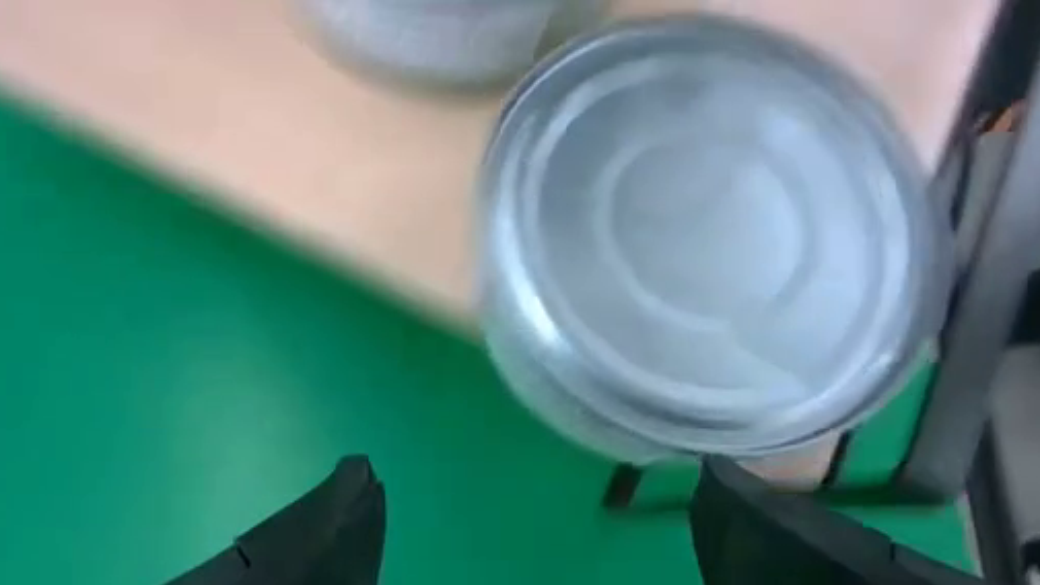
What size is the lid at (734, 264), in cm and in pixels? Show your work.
Actual size ≈ 8.6 cm
Opposite edges: (568, 48), (853, 419)
Size in the image = sqrt((853 - 568)^2 + (419 - 48)^2) = 468 px
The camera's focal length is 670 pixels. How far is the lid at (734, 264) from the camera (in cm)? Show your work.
Depth = focal length * actual size / size in the image = 670 * 8.6 / 468 = 12.3 cm
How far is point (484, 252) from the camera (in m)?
0.12
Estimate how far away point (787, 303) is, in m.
0.12
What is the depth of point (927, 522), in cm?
30.0
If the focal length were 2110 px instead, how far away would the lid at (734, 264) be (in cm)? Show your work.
Depth = focal length * actual size / size in the image = 2110 * 8.6 / 468 = 38.8 cm
